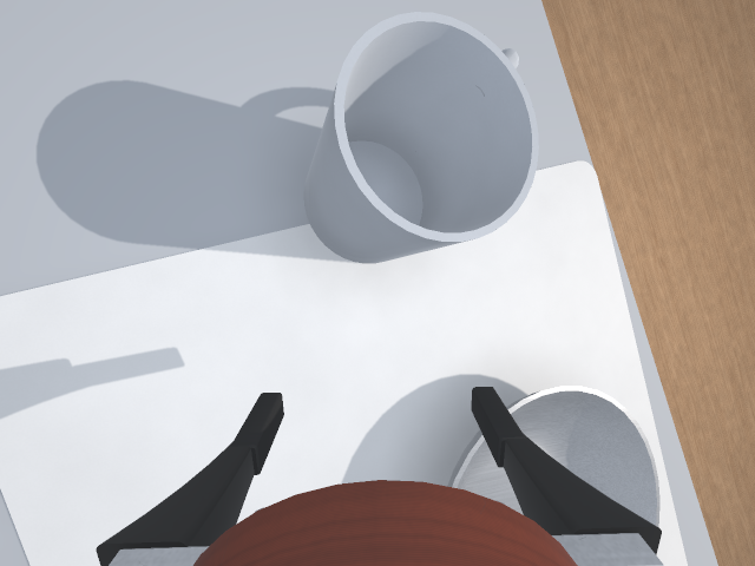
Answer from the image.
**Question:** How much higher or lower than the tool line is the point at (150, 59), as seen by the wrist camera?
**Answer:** up 13.5 centimetres

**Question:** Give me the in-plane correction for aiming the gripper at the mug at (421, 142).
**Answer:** right 2.5 centimetres, up 9.7 centimetres

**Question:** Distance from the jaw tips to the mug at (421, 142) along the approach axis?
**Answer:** around 9.3 centimetres

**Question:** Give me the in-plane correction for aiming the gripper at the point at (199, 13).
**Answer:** left 9.2 centimetres, up 16.2 centimetres

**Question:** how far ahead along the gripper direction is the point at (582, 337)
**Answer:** around 13.1 centimetres

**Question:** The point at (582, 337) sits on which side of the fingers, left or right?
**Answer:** right

